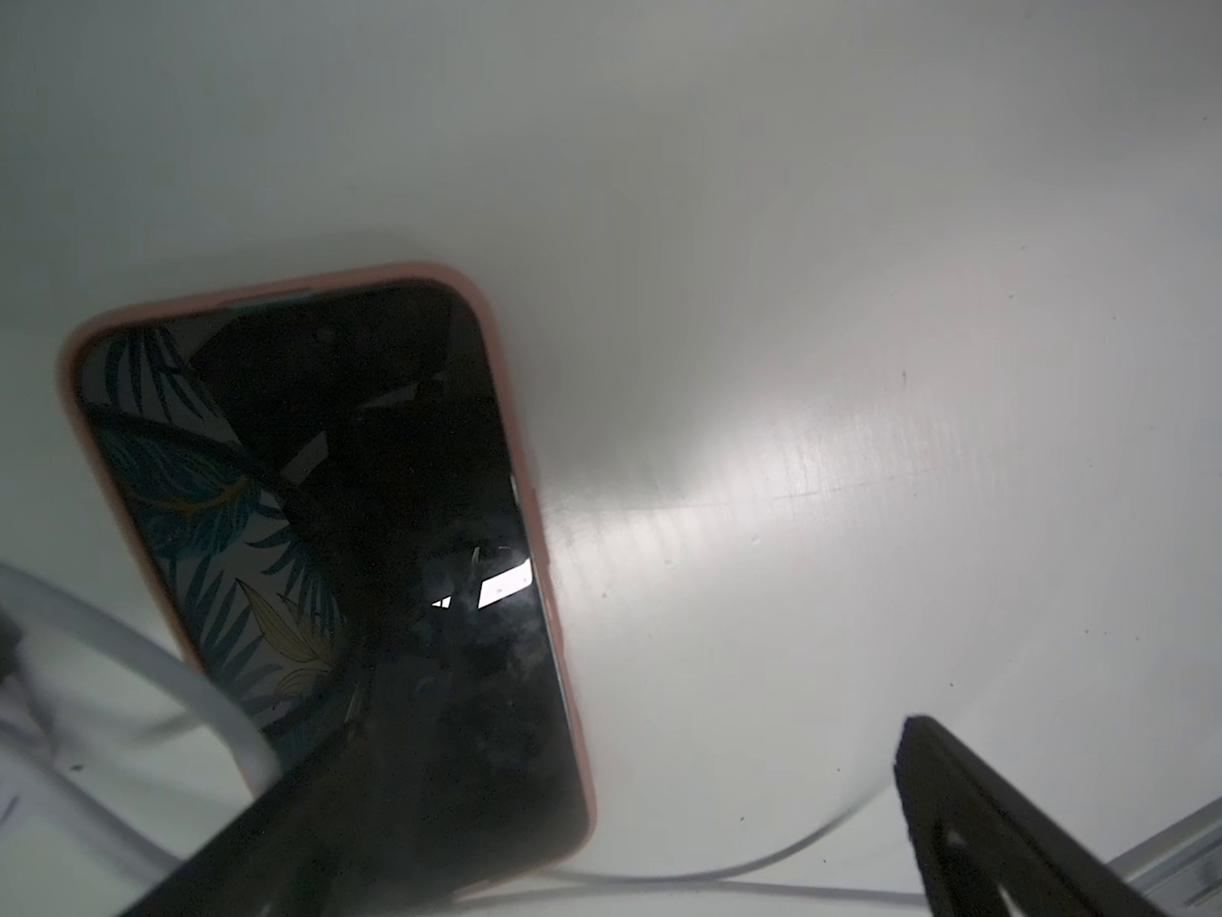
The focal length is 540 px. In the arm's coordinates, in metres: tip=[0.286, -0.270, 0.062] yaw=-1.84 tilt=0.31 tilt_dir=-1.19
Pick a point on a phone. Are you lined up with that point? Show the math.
Phone: at (293, 419)
Where the gripper would land: (592, 593)
Error right in the image ≈ -0.057 m
Error up in the image ≈ 0.050 m
Image right, in the arm's axes = (cos(yaw), sin(yaw)) = (cos(-1.84), sin(-1.84)) = (-0.266, -0.964)
Image up, in the arm's axes = (-sin(yaw), cos(yaw)) = (0.964, -0.266)
Move = error right × image right + error up × image up = -0.057 × (-0.266, -0.964) + 0.050 × (0.964, -0.266) = (0.063, 0.042) m
New position = tip + move = (0.286, -0.270) + (0.063, 0.042) = (0.349, -0.228) m
Length of the move = √(0.063² + 0.042²) = 0.076 m
Lined up (within 0.02 m)? 0.076 ≥ 0.02, so no
